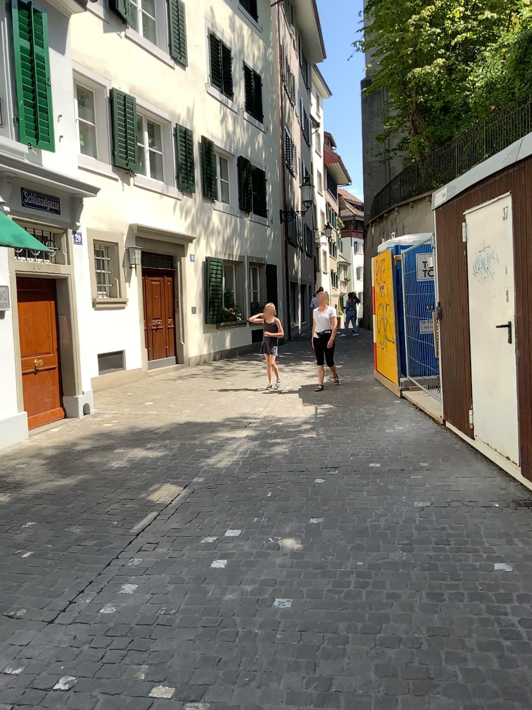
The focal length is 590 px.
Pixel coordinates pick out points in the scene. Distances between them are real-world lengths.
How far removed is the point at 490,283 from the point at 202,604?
10.7ft

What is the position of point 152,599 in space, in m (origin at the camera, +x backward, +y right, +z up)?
(-3.11, -0.60, -1.30)

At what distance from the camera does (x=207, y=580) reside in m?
3.28

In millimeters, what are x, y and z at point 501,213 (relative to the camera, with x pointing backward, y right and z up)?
(-4348, 1727, 1026)

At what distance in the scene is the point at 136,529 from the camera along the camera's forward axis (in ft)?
13.3

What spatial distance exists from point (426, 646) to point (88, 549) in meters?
2.20

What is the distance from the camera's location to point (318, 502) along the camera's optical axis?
4.39m

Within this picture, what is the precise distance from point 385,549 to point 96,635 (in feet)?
5.50

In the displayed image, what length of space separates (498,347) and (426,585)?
2225mm

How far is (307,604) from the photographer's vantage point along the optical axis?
9.68ft

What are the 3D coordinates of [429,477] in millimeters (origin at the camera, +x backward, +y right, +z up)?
(-4738, 1304, -996)

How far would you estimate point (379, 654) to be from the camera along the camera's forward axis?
2502mm

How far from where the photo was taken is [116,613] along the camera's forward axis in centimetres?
300

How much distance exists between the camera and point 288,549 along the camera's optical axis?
142 inches

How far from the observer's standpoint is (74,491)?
487 cm

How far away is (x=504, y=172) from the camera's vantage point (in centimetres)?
433
